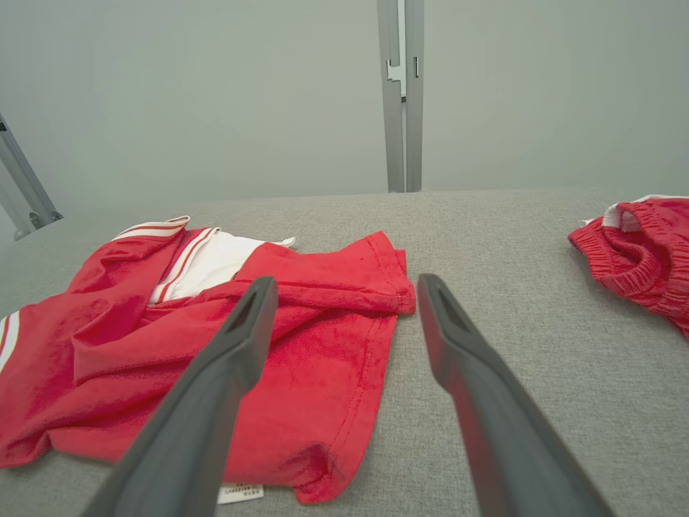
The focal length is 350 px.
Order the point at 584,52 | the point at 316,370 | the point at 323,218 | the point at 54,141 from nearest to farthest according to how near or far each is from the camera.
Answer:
the point at 316,370 → the point at 323,218 → the point at 584,52 → the point at 54,141

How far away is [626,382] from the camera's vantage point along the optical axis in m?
0.22

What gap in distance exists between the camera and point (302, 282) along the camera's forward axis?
26.8cm

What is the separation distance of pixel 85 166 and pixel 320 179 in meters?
0.64

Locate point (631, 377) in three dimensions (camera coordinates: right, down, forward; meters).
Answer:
(0.179, 0.074, 0.220)

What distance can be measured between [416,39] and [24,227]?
3.505ft

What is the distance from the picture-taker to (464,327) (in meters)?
0.09

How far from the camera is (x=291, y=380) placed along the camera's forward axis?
23.5 centimetres

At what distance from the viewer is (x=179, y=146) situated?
0.83 metres

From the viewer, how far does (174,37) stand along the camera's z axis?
27.29 inches

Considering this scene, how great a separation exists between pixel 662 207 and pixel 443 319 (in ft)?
1.02

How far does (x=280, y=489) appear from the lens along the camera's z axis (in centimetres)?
19.4

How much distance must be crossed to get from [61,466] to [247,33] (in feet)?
2.39

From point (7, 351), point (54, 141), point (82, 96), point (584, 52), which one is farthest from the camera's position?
point (54, 141)

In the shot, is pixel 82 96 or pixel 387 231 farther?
pixel 82 96

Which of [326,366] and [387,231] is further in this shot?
[387,231]

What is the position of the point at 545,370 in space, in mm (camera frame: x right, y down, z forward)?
(129, 72, 230)

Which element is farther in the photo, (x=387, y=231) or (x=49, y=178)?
(x=49, y=178)

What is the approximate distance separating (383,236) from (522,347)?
0.479ft

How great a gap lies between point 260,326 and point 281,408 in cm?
14.6

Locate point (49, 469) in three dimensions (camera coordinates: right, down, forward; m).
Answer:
(-0.194, 0.139, 0.219)

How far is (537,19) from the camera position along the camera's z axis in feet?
1.94

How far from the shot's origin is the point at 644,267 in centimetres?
24.1
